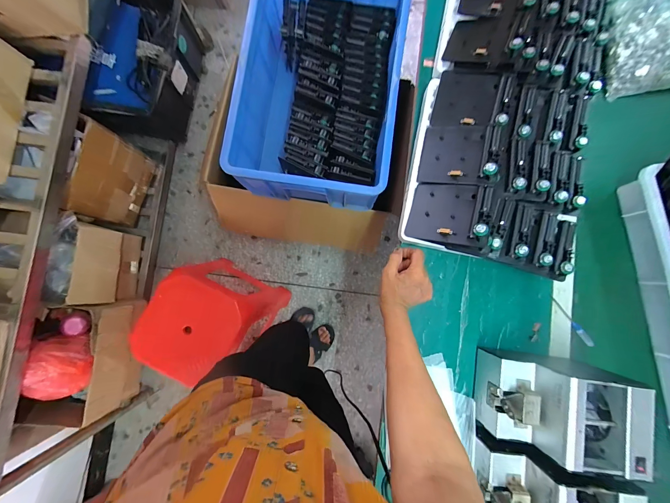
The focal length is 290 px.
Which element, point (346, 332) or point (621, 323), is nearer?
point (621, 323)

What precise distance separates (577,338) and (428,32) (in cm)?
68.5

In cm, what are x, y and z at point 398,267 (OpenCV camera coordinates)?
(11.8, 2.9, 52.6)

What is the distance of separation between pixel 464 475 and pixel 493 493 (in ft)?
0.72

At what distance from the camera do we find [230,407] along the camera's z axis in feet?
1.53

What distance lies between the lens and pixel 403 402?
1.279ft

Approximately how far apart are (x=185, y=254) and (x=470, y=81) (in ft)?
4.05

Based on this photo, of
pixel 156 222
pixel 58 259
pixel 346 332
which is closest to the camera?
pixel 58 259

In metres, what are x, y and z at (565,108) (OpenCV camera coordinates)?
(0.427, -0.264, 0.527)

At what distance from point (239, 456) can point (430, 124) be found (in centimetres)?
58.2

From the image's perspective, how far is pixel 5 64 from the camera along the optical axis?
63.9 centimetres

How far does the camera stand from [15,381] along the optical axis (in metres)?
0.66

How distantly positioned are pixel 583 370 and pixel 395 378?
14.45 inches

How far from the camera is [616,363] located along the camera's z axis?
647 millimetres

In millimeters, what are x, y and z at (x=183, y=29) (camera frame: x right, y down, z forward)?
(-530, -776, 998)

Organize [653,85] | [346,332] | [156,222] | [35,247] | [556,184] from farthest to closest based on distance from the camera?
[346,332] > [156,222] > [35,247] > [653,85] > [556,184]

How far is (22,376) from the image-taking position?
0.68 meters

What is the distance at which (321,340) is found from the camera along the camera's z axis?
122.0cm

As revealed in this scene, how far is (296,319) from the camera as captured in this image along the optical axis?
116.2cm

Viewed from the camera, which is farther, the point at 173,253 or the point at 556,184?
the point at 173,253

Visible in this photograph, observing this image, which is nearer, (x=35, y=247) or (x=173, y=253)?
(x=35, y=247)

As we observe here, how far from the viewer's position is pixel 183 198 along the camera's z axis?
1303mm

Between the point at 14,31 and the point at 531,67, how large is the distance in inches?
44.67
